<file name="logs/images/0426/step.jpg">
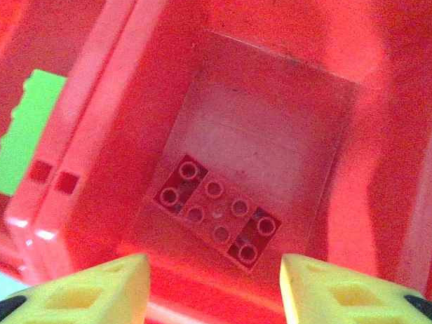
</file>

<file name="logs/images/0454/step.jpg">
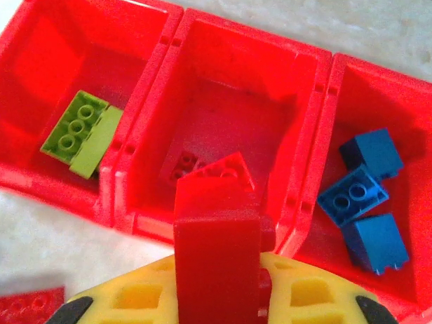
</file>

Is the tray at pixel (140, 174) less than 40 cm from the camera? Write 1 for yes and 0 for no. 1
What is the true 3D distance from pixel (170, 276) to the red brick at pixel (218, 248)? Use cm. My estimate is 2.2 cm.
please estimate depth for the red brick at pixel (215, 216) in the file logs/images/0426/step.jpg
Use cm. Estimated at 14.3 cm.
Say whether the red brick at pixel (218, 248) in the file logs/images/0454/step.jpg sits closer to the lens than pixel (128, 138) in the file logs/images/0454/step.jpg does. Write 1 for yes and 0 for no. 1
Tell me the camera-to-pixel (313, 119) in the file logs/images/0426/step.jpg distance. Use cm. 16.8 cm.
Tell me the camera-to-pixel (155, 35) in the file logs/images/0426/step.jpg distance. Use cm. Maybe 9.9 cm.
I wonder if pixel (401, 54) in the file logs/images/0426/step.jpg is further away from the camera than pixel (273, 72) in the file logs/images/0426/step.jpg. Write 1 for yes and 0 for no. 0
